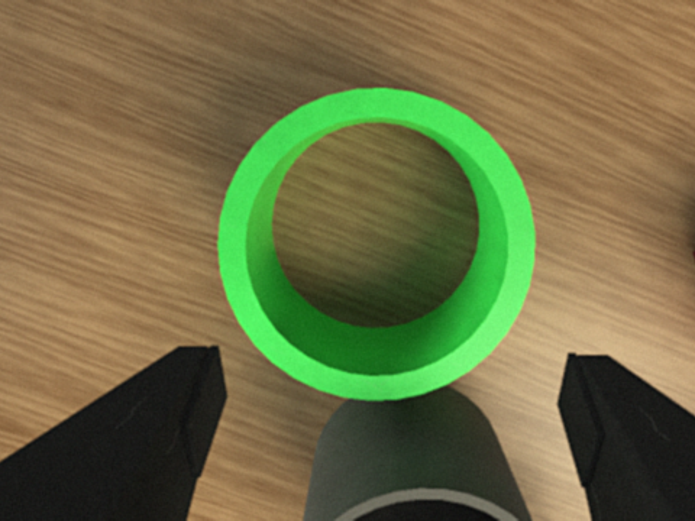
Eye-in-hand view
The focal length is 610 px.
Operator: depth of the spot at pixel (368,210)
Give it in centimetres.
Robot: roughly 22.3 centimetres
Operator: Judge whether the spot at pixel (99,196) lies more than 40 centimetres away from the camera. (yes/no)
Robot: no
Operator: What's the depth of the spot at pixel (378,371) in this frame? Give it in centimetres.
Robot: roughly 18.8 centimetres
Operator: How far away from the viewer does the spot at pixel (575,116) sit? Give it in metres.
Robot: roughly 0.214 metres
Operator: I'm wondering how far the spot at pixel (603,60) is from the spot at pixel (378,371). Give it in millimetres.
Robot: roughly 133 millimetres
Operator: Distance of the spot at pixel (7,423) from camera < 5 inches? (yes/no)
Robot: no
